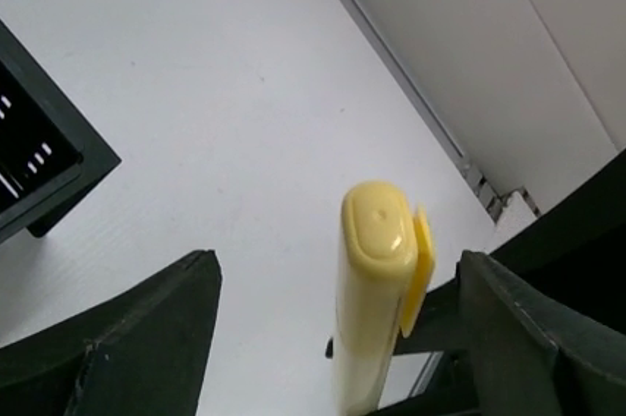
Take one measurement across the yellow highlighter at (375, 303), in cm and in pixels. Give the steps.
Actual size ≈ 1.8 cm
Opposite edges: (338, 301), (420, 306)
Size in the image = √((420 - 338)² + (306 - 301)²) = 82 px
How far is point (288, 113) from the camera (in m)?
0.543
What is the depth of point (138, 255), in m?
0.400
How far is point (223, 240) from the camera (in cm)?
45.0
